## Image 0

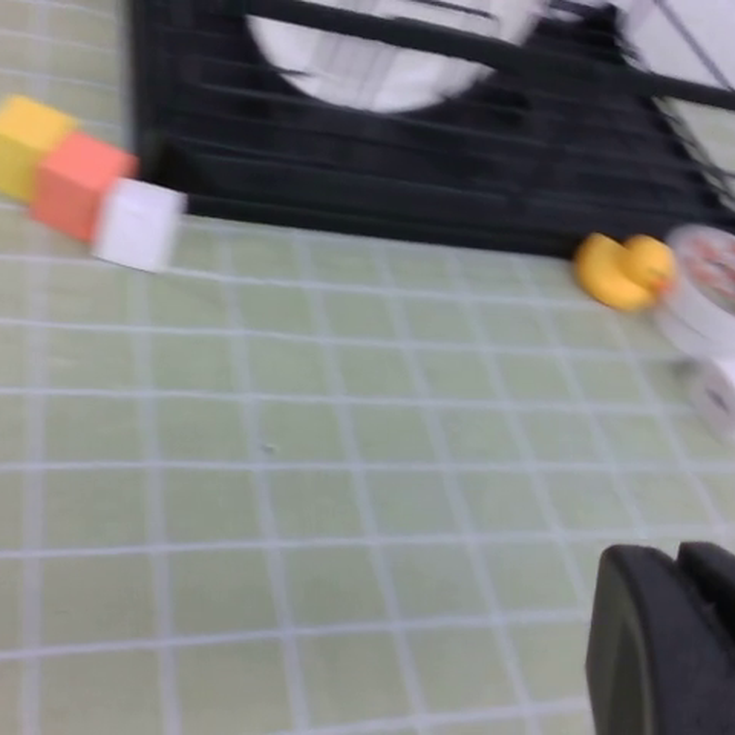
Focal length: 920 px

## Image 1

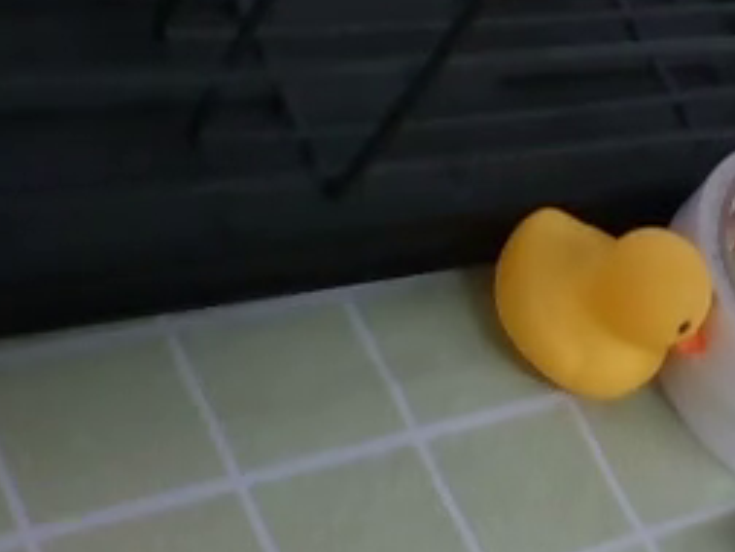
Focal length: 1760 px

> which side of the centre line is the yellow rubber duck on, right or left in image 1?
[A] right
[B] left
[A] right
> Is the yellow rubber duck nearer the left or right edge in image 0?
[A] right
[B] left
[A] right
